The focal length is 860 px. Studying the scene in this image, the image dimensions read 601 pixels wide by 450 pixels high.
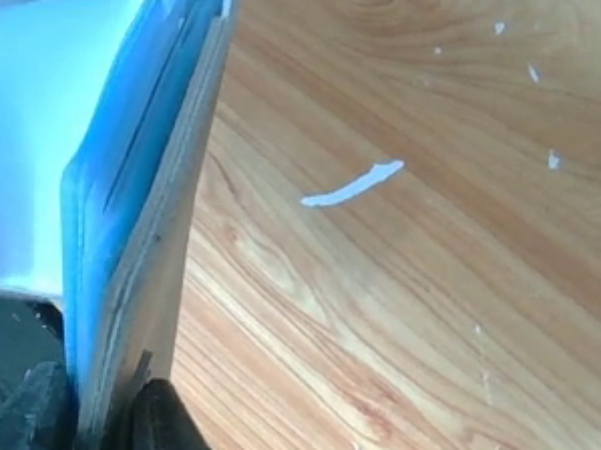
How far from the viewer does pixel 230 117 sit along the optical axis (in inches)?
10.67

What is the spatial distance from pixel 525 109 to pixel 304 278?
79 millimetres

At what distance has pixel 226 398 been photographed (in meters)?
0.284

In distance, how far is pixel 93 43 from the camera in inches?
5.15

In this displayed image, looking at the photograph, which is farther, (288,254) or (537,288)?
(288,254)

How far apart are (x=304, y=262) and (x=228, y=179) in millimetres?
36

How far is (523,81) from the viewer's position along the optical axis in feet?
0.737

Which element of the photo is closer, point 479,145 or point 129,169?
point 129,169

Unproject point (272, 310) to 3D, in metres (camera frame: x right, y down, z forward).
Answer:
(-0.010, 0.027, 0.270)

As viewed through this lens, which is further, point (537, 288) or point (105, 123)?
point (537, 288)

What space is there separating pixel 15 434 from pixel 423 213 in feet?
0.516

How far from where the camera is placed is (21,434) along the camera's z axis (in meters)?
0.102

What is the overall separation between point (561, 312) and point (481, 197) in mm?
34

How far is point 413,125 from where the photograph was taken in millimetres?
241

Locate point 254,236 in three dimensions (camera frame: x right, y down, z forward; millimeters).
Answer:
(-15, 4, 271)

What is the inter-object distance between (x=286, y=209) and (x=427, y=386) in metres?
0.065

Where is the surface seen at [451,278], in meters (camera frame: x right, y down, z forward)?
(0.039, 0.014, 0.239)

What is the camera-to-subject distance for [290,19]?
25.6cm

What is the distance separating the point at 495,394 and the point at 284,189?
0.083m

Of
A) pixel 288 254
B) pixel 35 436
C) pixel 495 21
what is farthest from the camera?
pixel 288 254

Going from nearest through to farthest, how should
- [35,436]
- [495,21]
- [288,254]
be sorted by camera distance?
[35,436] → [495,21] → [288,254]

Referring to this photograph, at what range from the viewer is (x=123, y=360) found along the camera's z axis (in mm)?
116

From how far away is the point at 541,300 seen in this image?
0.228m
